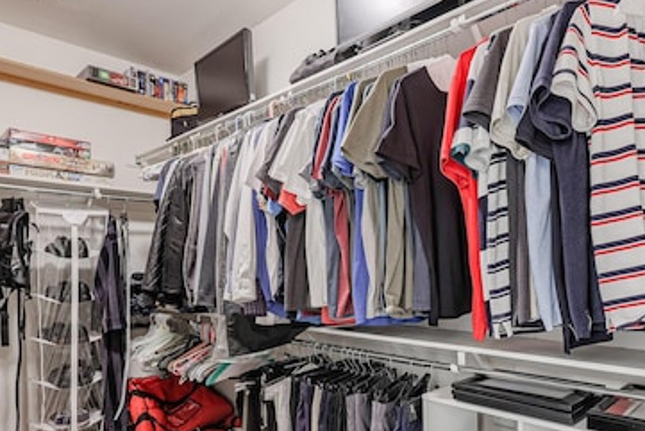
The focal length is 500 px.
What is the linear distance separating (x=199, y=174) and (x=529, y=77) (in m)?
1.59

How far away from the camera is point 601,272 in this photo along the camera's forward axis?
3.34ft

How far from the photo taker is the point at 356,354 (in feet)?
6.97

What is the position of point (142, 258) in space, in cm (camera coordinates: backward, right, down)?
(-355, -124, 32)

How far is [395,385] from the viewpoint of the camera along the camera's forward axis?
1785 millimetres

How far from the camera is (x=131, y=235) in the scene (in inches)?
138

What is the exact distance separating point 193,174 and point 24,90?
1.51 metres

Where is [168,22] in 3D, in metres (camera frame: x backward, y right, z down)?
(-3.09, -0.87, -1.09)

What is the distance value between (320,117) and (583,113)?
84 cm

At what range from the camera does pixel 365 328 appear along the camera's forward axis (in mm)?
1941

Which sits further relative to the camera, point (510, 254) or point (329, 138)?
point (329, 138)

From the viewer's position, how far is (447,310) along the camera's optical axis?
1.36 metres

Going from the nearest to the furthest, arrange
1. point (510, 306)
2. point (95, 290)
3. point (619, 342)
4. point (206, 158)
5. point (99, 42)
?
point (510, 306) < point (619, 342) < point (206, 158) < point (95, 290) < point (99, 42)

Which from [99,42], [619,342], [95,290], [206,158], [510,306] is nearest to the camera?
[510,306]

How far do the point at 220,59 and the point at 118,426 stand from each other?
2151mm

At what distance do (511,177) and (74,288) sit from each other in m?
2.45

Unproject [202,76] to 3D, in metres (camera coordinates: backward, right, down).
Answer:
(-3.07, -0.68, -0.79)

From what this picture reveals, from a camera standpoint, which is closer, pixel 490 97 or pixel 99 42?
pixel 490 97

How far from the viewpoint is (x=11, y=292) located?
2916 mm

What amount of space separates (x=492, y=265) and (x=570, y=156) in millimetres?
311

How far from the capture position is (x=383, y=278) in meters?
1.43

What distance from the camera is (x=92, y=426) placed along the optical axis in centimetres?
279

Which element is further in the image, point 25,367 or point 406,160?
point 25,367
